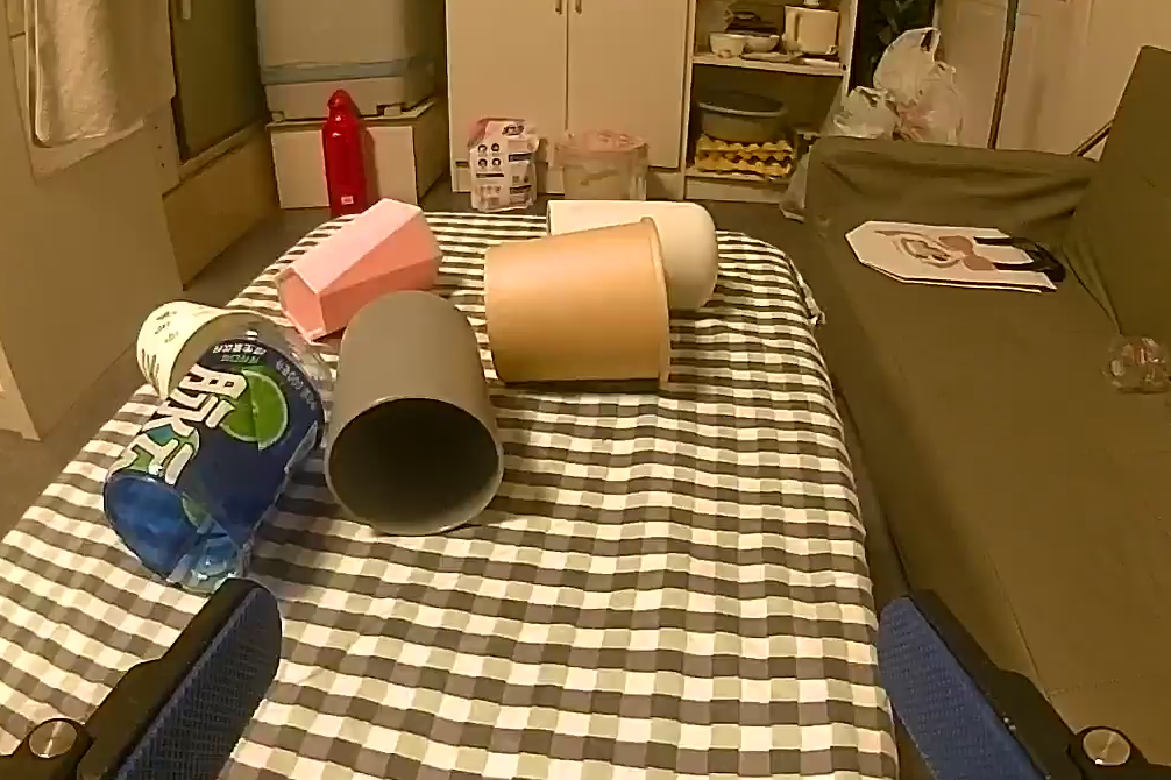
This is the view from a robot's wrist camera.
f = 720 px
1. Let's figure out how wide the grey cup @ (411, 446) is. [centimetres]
Roughly 6.2 cm.
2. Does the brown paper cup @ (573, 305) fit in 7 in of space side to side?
Yes.
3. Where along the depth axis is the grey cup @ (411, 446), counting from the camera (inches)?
Roughly 12.8 in.
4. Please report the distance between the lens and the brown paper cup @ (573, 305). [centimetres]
Roughly 34.2 cm.
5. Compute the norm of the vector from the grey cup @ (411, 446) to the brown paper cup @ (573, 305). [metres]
Roughly 0.101 m.
